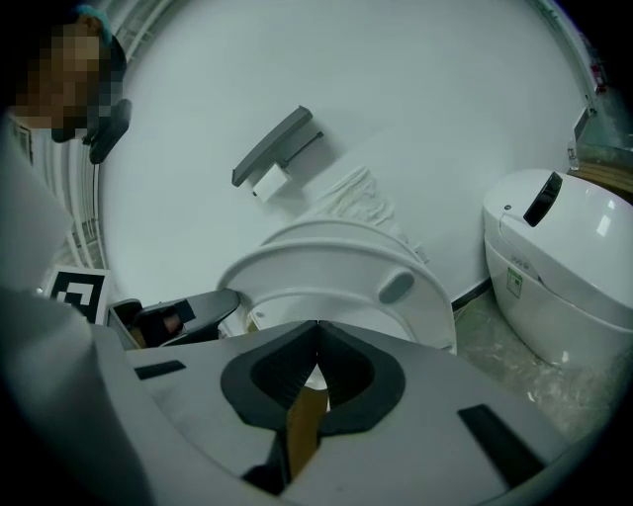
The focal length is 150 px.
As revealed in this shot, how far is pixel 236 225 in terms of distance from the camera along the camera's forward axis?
0.535 metres

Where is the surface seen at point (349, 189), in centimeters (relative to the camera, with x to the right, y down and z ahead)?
(4.3, -8.1, 19.3)

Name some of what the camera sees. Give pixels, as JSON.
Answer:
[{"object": "oval bumper", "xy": [396, 287]}]

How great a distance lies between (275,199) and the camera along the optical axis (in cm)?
47.9

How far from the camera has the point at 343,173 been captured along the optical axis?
1.375ft

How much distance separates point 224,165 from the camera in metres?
0.437

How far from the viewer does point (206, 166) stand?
17.40 inches

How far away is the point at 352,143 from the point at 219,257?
2.266 ft

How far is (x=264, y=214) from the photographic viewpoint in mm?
506

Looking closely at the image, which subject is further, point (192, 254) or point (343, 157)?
point (192, 254)

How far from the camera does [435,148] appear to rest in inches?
13.29

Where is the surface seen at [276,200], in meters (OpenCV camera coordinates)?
(-0.138, -0.164, 0.480)

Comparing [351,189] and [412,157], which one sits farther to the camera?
[412,157]

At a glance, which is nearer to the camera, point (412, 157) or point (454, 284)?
point (412, 157)

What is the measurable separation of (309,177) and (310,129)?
0.474ft

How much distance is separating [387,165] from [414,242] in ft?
0.914

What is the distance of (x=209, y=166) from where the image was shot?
1.447 ft

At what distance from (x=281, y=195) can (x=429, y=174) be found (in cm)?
48.3
